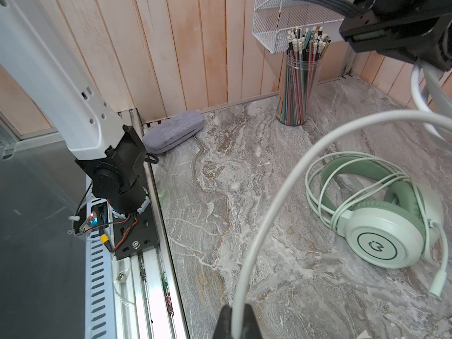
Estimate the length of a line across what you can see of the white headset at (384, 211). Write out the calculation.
Physical size ≈ 15.5 cm
Opposite edges: (361, 257), (405, 173)
Size in the image = √((405 − 361)² + (257 − 173)²) = 95 px
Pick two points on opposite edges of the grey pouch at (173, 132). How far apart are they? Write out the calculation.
Physical size ≈ 6.3 cm
Opposite edges: (166, 119), (180, 143)
Size in the image = √((180 − 166)² + (143 − 119)²) = 28 px
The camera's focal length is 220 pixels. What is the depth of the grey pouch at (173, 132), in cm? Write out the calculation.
Depth = focal length × physical size / size in the image = 220 × 6.3 / 28 = 49.5 cm
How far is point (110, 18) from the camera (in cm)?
47.8
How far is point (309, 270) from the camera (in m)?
0.353
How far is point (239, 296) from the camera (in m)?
0.086
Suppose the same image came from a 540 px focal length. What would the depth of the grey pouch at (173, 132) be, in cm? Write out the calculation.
Depth = focal length × physical size / size in the image = 540 × 6.3 / 28 = 121.5 cm
